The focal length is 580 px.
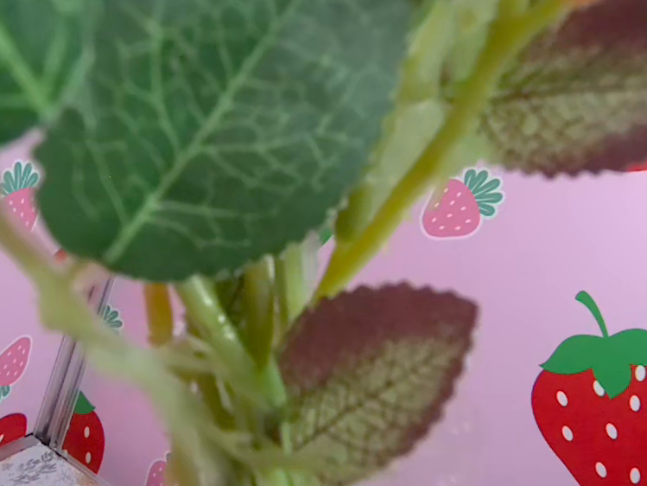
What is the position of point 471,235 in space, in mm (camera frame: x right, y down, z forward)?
(168, -8, 679)

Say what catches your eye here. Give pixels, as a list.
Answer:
- lowest leaves (224, 59)

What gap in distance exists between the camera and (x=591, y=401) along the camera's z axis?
25.62 inches

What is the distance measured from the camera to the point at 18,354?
735 mm

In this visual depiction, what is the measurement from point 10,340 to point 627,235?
0.731 metres

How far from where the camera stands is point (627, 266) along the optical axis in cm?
63.8

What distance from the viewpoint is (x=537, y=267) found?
661mm

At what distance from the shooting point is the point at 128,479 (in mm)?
810

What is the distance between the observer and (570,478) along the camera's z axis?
0.658 m

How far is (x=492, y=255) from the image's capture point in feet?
2.209

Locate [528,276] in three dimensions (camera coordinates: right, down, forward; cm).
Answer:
(22.8, 3.5, 66.4)

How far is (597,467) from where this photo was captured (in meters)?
0.650
